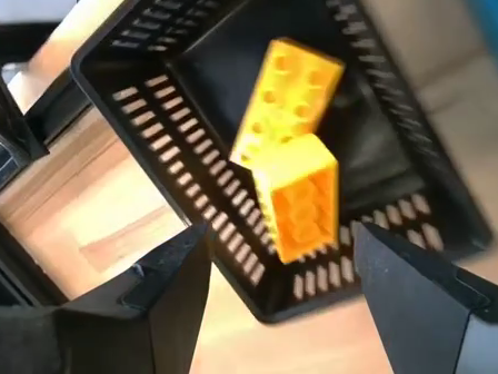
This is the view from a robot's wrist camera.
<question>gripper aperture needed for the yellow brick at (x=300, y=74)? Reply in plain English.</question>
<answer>In reality, the yellow brick at (x=300, y=74) is 3.4 cm wide.</answer>
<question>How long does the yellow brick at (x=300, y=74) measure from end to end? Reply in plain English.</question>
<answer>A ruler laid along the yellow brick at (x=300, y=74) would read about 4.8 cm.</answer>
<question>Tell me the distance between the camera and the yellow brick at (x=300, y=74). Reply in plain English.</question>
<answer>Seen from the camera, the yellow brick at (x=300, y=74) lies at a depth of 16.1 cm.</answer>
